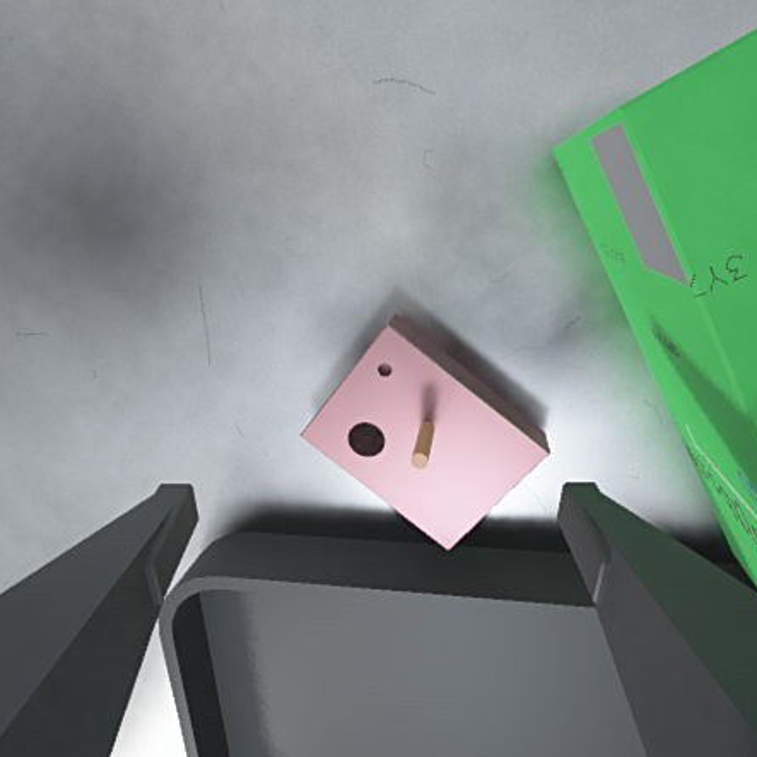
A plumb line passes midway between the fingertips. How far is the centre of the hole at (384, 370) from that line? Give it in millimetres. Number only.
20
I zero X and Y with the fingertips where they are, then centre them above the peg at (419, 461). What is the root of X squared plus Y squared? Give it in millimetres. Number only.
8
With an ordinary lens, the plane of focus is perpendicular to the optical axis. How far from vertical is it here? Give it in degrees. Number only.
68
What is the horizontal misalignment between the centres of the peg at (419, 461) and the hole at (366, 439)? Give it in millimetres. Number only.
21
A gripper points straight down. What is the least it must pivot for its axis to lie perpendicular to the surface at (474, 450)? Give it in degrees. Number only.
0
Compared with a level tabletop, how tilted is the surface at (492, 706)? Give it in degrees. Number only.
0
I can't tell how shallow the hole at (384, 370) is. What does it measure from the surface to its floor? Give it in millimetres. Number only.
4
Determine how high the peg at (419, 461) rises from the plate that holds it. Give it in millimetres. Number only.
23
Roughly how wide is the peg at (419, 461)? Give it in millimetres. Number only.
5
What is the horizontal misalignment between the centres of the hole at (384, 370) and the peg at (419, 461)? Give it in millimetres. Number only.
24
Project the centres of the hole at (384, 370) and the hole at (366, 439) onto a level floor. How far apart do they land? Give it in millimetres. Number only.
26
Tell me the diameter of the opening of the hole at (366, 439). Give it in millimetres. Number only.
13
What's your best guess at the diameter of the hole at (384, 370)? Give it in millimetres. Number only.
5
